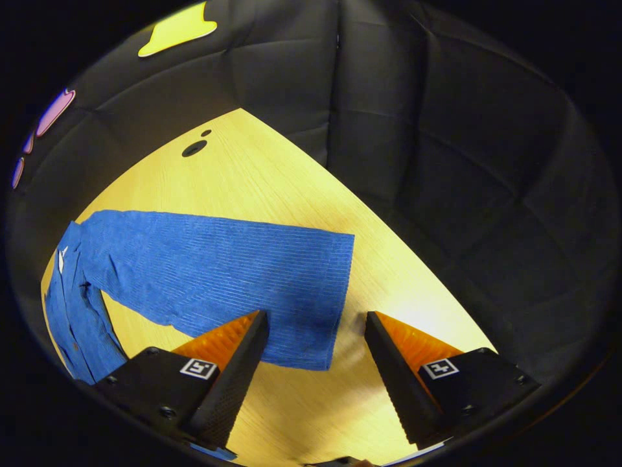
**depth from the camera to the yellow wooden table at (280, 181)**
0.23 m

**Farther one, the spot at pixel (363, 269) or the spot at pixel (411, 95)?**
the spot at pixel (411, 95)

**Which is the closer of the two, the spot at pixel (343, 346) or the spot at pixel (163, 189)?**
the spot at pixel (343, 346)

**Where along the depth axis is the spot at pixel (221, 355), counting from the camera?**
0.08 m

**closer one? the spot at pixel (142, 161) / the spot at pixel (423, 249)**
the spot at pixel (142, 161)

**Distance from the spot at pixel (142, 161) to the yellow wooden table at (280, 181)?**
0.42 m

